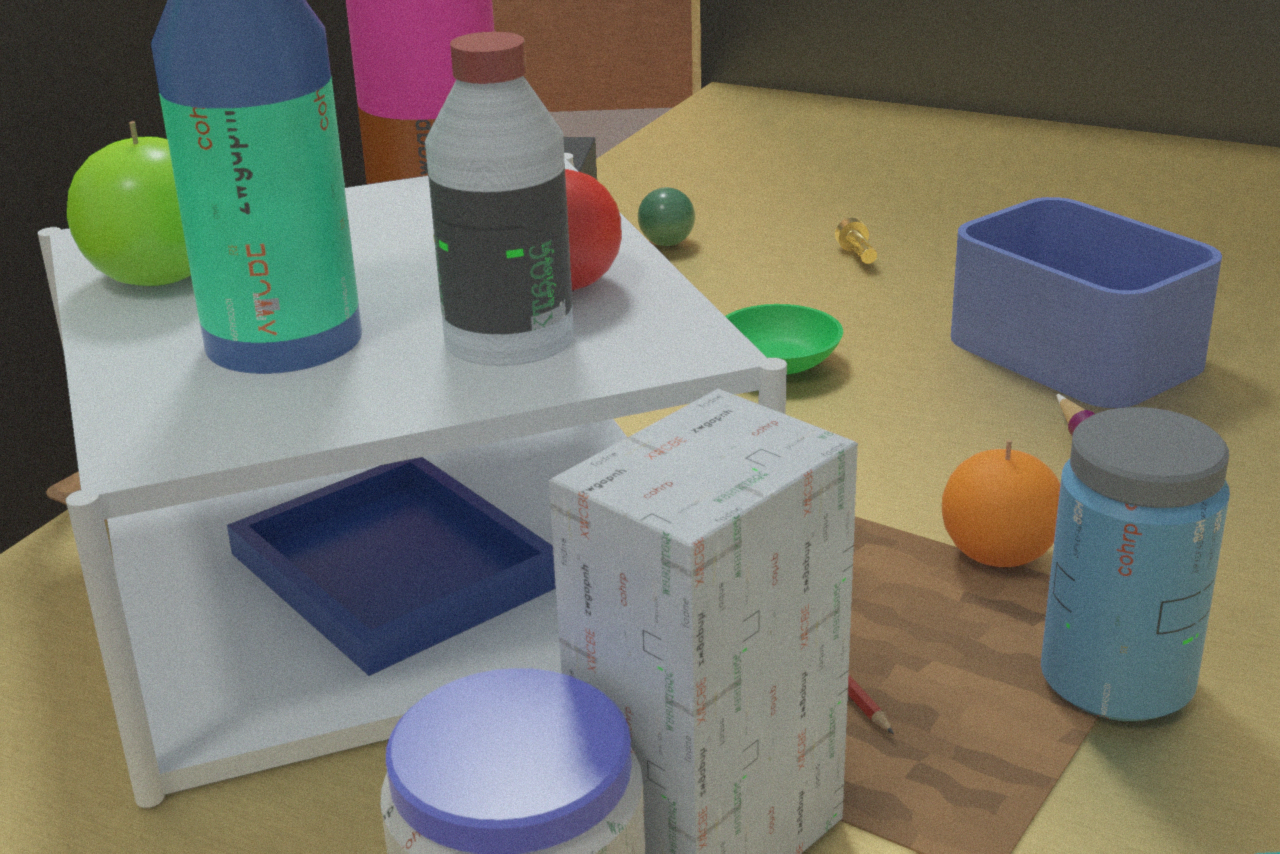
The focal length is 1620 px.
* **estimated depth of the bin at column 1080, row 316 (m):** 0.943
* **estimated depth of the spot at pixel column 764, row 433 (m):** 0.576
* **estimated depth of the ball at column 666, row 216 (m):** 1.167
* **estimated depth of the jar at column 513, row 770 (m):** 0.529
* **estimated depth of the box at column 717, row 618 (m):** 0.538
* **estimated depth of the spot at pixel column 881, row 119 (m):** 1.441
